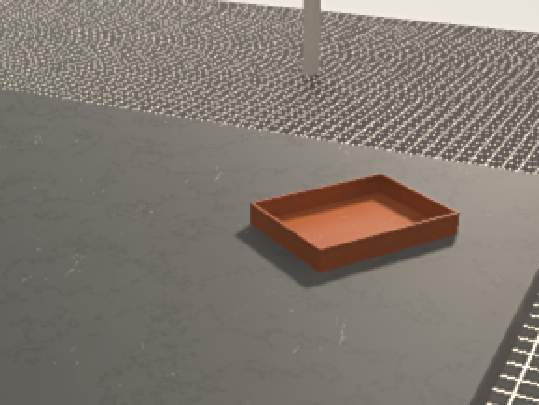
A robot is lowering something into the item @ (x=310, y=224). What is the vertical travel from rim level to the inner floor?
2 centimetres
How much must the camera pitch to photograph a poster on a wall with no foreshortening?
23°
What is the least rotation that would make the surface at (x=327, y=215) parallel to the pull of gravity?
89°
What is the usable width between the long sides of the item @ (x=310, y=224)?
11 centimetres
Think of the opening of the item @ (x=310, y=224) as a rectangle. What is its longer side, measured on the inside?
14 centimetres
